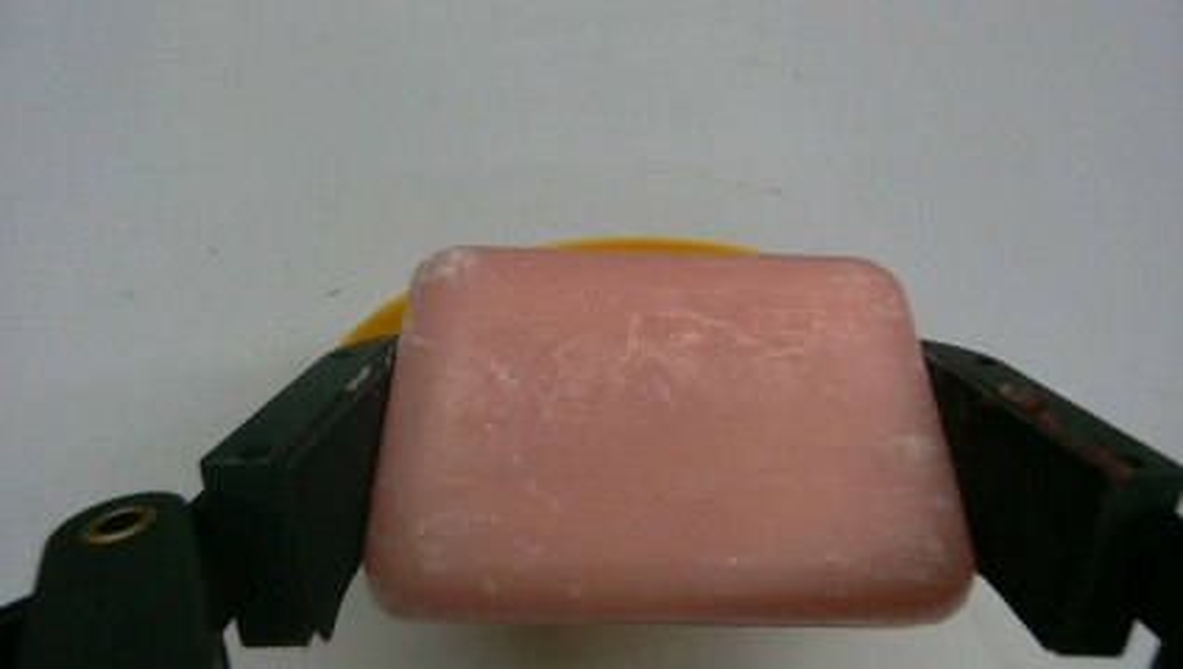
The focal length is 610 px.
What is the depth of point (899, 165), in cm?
23.8
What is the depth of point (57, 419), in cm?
16.6
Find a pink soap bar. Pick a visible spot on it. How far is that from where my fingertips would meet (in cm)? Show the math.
Where the fingertips would meet: pixel (643, 375), depth ≈ 11.4 cm
Pink soap bar: pixel (662, 461), depth ≈ 7.4 cm
Ahead = object depth - fingertip depth = 7.4 - 11.4 = -4.0 cm
Right of the fingertips ≈ -0.1 cm
Down from the fingertips ≈ 0.8 cm
Total distance = √(ahead² + right² + down²) = √((-4.0)² + (-0.1)² + 0.8²) = 4.1 cm
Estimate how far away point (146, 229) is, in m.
0.199
